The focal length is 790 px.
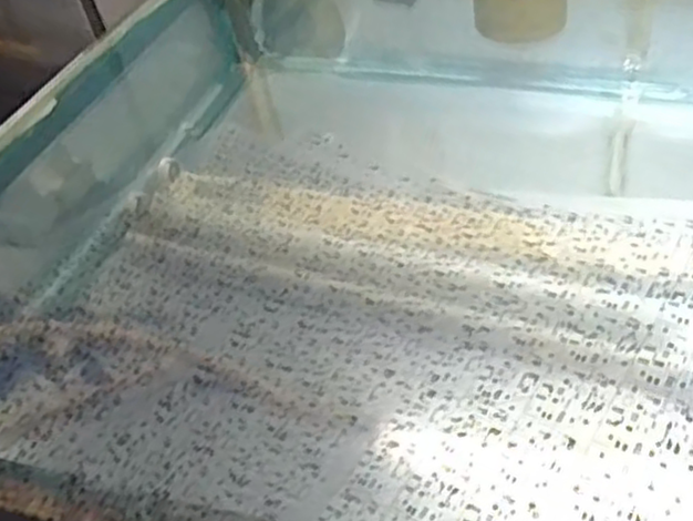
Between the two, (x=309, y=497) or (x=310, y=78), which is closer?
(x=309, y=497)

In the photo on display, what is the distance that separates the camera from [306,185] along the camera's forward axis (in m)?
0.539

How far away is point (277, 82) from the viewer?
1017 mm

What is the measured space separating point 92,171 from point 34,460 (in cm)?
48.7

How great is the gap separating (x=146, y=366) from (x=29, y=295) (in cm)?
11.5

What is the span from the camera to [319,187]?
53.2 cm

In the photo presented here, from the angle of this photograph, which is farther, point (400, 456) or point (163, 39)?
point (163, 39)

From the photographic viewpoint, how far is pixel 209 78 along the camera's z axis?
0.978m

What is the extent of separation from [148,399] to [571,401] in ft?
0.816

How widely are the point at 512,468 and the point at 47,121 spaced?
55.2cm

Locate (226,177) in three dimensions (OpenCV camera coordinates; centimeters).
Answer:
(-8.4, -6.0, 57.1)

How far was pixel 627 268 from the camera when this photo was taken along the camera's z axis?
327 millimetres

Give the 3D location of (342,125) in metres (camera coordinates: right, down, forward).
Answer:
(-0.004, -0.180, 1.047)

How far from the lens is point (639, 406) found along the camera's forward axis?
0.279m

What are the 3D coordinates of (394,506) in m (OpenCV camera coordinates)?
(0.020, 0.096, 0.320)

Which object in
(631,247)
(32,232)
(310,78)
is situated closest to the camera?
(631,247)

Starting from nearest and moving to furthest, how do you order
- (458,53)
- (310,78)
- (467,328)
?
(467,328) < (458,53) < (310,78)

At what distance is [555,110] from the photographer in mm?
930

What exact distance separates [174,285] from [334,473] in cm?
20.3

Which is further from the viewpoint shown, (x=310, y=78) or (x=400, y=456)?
(x=310, y=78)

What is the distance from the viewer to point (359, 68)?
968 mm

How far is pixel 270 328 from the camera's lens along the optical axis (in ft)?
1.512

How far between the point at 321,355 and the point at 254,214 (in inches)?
5.77
